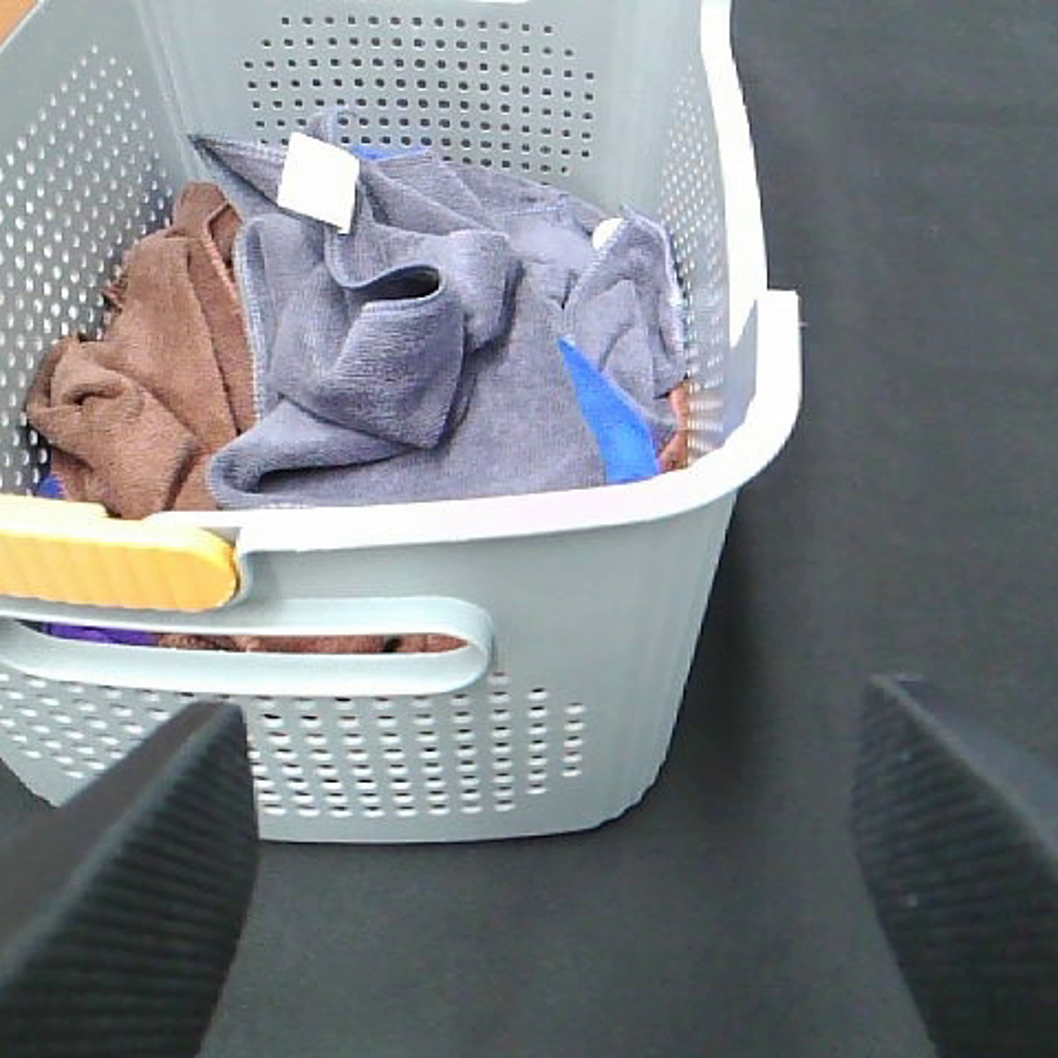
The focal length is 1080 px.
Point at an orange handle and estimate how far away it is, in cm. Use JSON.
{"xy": [42, 563], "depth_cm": 22.2}
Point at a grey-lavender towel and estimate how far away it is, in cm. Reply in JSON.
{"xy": [419, 355], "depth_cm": 36.6}
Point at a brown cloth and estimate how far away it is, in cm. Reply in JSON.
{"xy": [139, 375], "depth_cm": 42.2}
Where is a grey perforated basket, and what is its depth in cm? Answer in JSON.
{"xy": [483, 574], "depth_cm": 23.8}
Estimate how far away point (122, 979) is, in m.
0.09
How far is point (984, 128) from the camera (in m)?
0.67
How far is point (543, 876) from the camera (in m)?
0.36
